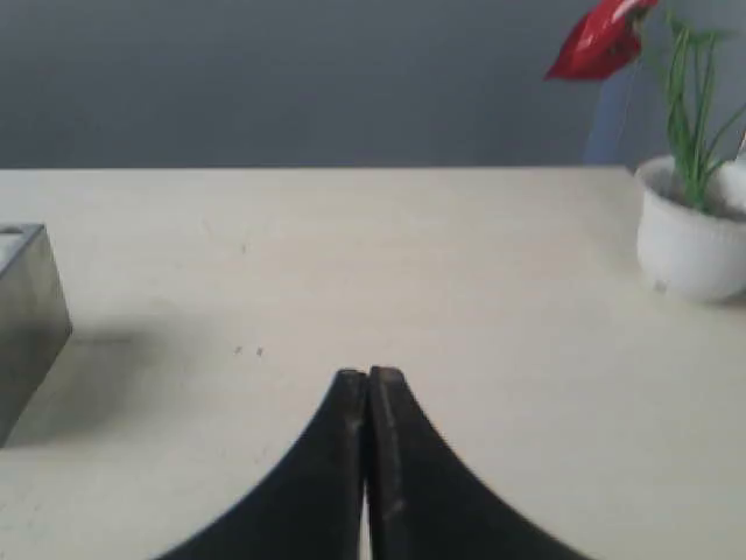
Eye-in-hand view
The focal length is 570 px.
Input: what's the side-to-side gap from the fingers to the white plant pot located at x=688, y=239
I need it in centimeters. A rough figure will do.
Output: Right 25 cm
Input: The white plant pot located at x=688, y=239 is how far from the camera? I need it in centimeters. A rough figure will do.
Output: 46 cm
